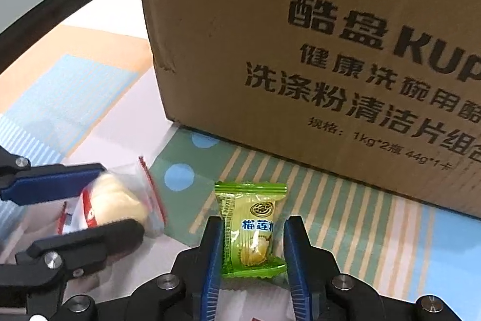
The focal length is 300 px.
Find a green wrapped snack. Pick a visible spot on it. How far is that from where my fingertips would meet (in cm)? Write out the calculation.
Where the fingertips would meet: at (257, 227), depth ~ 12.9 cm
Green wrapped snack: at (251, 230), depth ~ 11.8 cm
Forward = object depth - fingertip depth = 11.8 - 12.9 = -1.1 cm
Right of the fingertips ~ -0.2 cm
Down from the fingertips ~ -0.2 cm
Straight-line distance = sqrt(forward**2 + right**2 + down**2) = sqrt((-1.1)**2 + (-0.2)**2 + (-0.2)**2) = 1.1 cm
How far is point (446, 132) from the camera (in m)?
0.107
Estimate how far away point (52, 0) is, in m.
0.918
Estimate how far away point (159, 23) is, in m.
0.120
